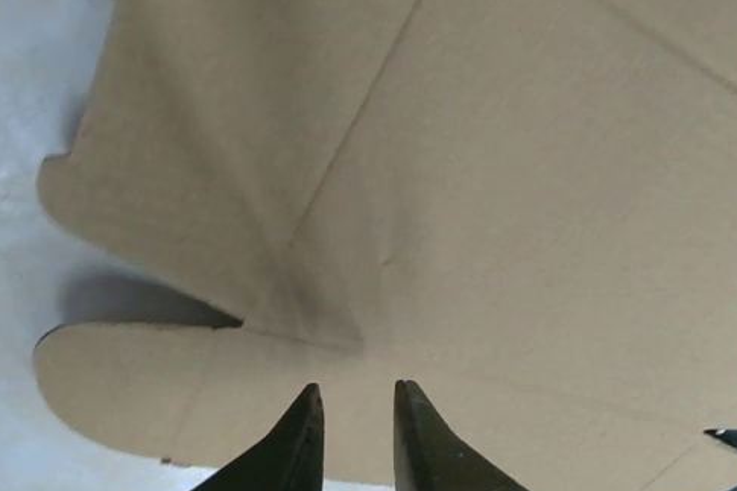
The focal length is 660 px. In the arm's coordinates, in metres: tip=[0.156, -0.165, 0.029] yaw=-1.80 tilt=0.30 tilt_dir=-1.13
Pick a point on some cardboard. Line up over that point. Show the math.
Cardboard: pixel (594, 234)
Going straight down, the gripper lands at: (344, 342)
Error right in the image ≈ 0.062 m
Error up in the image ≈ 0.023 m
Image right, in the arm's axes = (cos(yaw), sin(yaw)) = (cos(-1.80), sin(-1.80)) = (-0.227, -0.974)
Image up, in the arm's axes = (-sin(yaw), cos(yaw)) = (0.974, -0.227)
Move = error right × image right + error up × image up = 0.062 × (-0.227, -0.974) + 0.023 × (0.974, -0.227) = (0.008, -0.066) m
Goal = tip + move = (0.156, -0.165) + (0.008, -0.066) = (0.164, -0.231) m
Length of the move = √(0.008² + (-0.066)²) = 0.066 m
Lined up already (within 0.02 m)? 0.066 ≥ 0.02, so no
